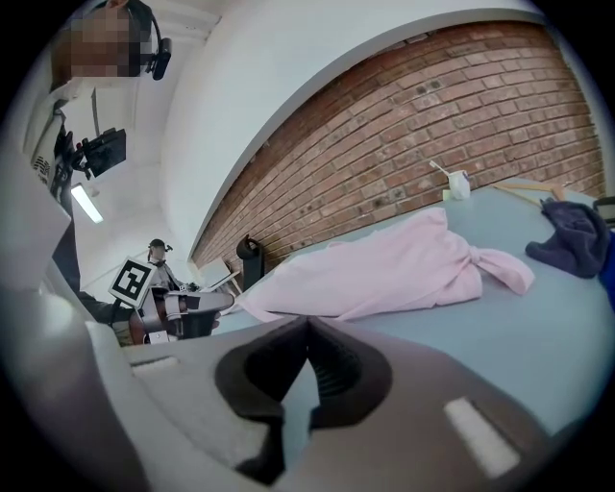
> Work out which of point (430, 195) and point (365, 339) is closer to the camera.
Should be point (365, 339).
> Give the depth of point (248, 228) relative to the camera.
About 117.3 centimeters from the camera.
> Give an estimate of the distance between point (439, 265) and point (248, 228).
124.1 centimeters or so.
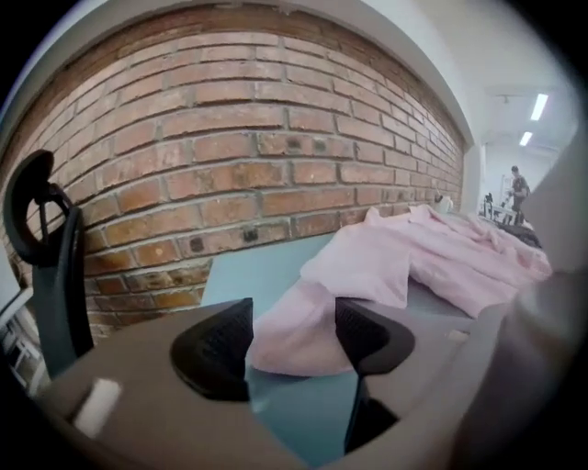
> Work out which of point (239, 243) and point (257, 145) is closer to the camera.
Should be point (257, 145).
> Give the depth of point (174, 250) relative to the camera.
About 22.6 centimeters from the camera.
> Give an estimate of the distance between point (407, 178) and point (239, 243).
59.5 centimeters or so.
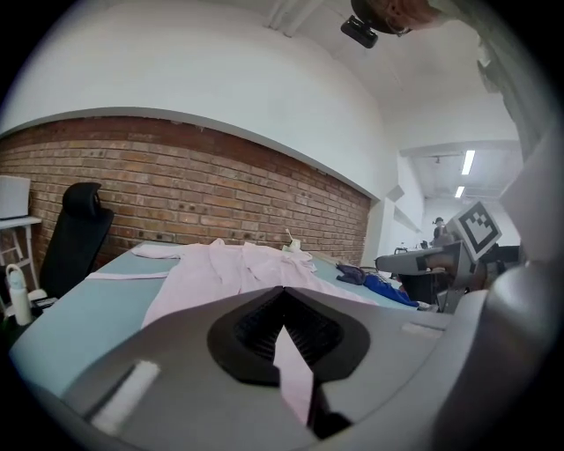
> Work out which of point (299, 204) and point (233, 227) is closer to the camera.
Should be point (233, 227).
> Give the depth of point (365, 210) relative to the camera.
About 151.5 centimeters from the camera.
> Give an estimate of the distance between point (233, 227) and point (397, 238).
350.3 centimeters or so.
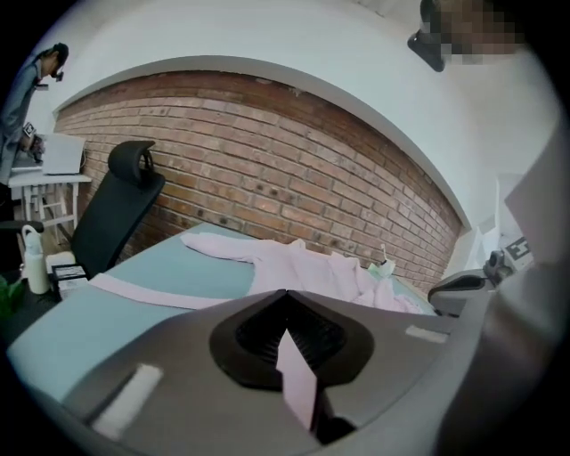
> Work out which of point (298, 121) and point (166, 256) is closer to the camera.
Should be point (166, 256).
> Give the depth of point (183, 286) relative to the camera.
About 18.7 centimeters from the camera.
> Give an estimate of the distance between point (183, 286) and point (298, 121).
66.5 centimeters or so.
